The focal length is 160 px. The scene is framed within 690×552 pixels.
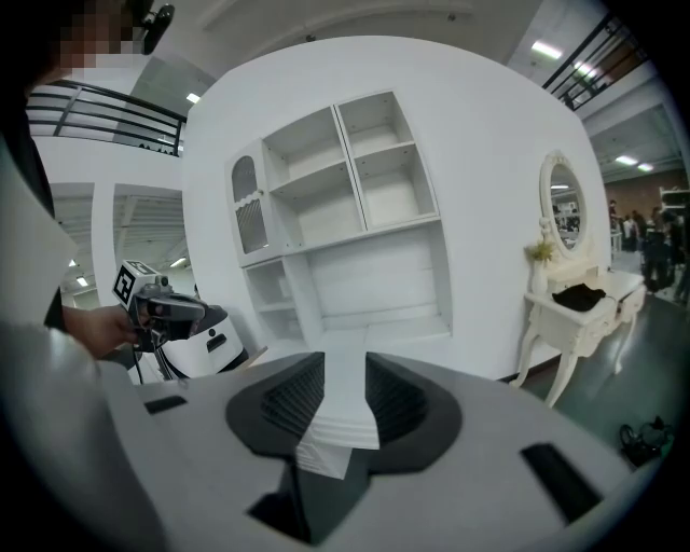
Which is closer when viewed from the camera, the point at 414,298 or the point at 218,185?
the point at 414,298

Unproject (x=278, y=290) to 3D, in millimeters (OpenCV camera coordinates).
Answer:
(-445, 109, 1047)

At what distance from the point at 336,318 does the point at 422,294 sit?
0.518 metres

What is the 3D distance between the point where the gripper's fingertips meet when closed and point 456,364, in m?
0.596

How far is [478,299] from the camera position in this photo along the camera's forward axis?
0.763m

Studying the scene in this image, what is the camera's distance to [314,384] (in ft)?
0.293

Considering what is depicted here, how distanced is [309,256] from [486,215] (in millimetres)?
1021

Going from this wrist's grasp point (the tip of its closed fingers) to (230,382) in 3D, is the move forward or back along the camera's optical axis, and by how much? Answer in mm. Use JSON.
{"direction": "back", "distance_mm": 54}

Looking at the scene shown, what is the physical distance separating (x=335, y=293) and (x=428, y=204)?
2.224ft

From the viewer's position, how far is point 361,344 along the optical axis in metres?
0.762

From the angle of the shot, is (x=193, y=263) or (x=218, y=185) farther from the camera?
(x=193, y=263)

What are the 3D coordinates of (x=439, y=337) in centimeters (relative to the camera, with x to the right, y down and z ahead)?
(42.2, 28.4, 63.9)

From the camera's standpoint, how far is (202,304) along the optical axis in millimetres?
228

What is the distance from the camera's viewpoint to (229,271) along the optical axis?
45.33 inches

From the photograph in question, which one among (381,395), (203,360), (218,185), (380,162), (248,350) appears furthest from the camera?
(248,350)

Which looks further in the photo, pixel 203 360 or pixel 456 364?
pixel 203 360

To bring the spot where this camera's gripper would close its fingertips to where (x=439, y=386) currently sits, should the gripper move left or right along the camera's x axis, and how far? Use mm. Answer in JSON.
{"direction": "right", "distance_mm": 51}

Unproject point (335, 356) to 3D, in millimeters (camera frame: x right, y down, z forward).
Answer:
(-42, 383, 711)

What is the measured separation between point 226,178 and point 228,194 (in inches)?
4.05

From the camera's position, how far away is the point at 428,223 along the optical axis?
61.9cm

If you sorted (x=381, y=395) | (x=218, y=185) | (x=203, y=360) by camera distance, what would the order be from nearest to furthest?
1. (x=381, y=395)
2. (x=203, y=360)
3. (x=218, y=185)

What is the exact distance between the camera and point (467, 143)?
60.7 cm

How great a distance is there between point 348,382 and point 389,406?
0.553 metres

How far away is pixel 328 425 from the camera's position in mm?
384

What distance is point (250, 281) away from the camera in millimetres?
822

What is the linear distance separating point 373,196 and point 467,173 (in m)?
0.526

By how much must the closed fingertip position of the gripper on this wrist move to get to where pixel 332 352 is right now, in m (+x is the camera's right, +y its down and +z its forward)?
(-0.052, 0.327, 0.643)
